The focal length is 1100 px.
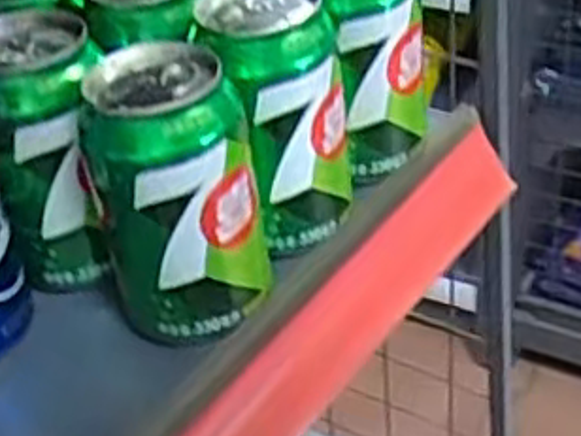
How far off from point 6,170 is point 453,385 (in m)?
0.394

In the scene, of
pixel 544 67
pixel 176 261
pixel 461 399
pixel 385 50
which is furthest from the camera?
pixel 544 67

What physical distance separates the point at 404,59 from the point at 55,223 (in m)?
0.174

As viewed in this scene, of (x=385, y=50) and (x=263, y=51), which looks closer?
(x=263, y=51)

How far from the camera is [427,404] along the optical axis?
0.778 meters

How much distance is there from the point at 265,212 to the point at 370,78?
8.2 centimetres

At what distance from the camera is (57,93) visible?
44.1 cm

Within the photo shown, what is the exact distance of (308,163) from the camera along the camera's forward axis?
0.476m

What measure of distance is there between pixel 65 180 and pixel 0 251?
0.139ft

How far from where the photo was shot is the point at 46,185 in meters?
0.468

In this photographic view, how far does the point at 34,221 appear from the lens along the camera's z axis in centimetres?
47.6

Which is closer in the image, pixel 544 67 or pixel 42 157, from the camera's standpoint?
pixel 42 157

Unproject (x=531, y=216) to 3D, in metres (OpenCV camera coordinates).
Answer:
(0.384, -0.003, 1.746)

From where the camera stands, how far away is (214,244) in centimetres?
42.9

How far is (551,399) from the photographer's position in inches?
75.86

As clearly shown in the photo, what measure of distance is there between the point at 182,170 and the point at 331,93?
86mm

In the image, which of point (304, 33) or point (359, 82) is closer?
point (304, 33)

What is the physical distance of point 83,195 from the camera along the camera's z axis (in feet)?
1.544

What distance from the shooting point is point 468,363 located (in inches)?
28.58

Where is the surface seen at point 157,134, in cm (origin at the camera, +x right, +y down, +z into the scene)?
(-4.8, -3.0, 40.0)

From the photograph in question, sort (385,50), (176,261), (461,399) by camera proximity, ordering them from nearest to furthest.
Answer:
(176,261) → (385,50) → (461,399)

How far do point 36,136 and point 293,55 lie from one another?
11.0cm

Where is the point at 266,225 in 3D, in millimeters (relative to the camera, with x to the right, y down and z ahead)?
(-10, 3, 484)
